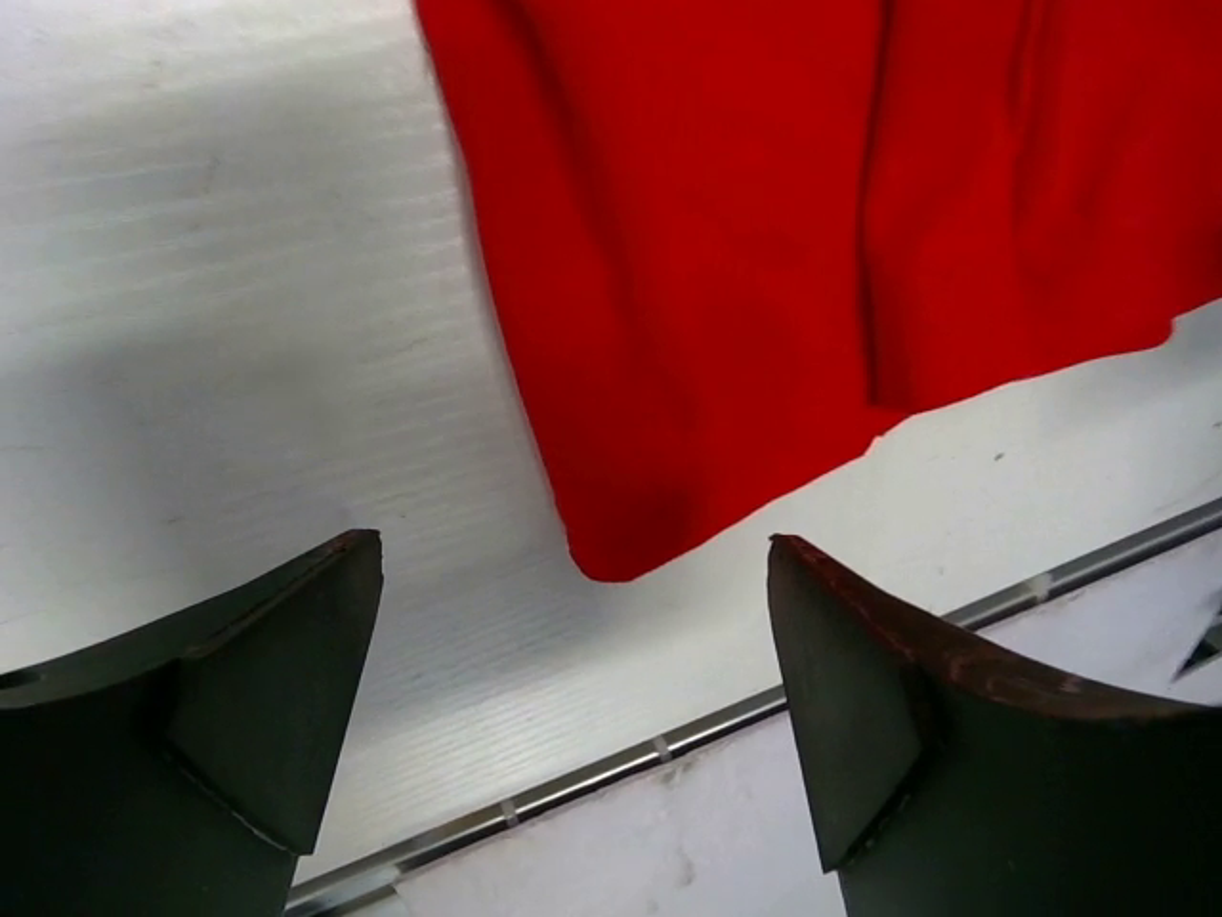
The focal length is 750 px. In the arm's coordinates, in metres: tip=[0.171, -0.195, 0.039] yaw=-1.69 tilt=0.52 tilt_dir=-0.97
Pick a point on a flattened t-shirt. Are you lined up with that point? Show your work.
Flattened t-shirt: at (726, 287)
Where the gripper would land: (523, 477)
Offset right in the picture ≈ 0.044 m
Offset up in the picture ≈ 0.041 m
Picture right, in the arm's axes = (cos(yaw), sin(yaw)) = (cos(-1.69), sin(-1.69)) = (-0.119, -0.993)
Picture up, in the arm's axes = (-sin(yaw), cos(yaw)) = (0.993, -0.119)
Move = offset right * picture right + offset up * picture up = 0.044 * (-0.119, -0.993) + 0.041 * (0.993, -0.119) = (0.035, -0.049) m
New position = tip + move = (0.171, -0.195) + (0.035, -0.049) = (0.206, -0.244) m
Length of the move = sqrt(0.035^2 + (-0.049)^2) = 0.060 m
Lined up (within 0.02 m)? 0.060 >= 0.02, so no
